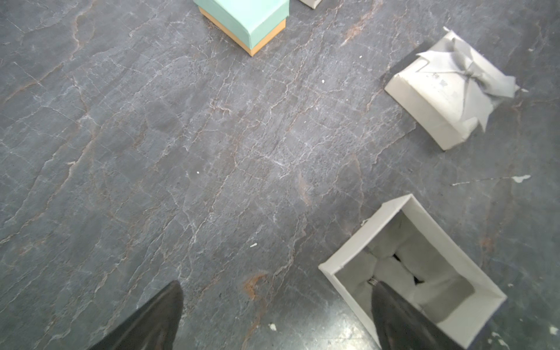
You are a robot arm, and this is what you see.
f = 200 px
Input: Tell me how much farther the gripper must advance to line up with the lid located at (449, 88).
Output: 4.3 in along the approach axis.
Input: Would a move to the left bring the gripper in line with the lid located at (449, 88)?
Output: No
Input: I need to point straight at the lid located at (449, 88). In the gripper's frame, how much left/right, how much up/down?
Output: Go 5.5 in to the right and 3.0 in up.
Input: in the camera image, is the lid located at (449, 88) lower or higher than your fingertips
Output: In the camera image, the lid located at (449, 88) appears higher than the fingertips.
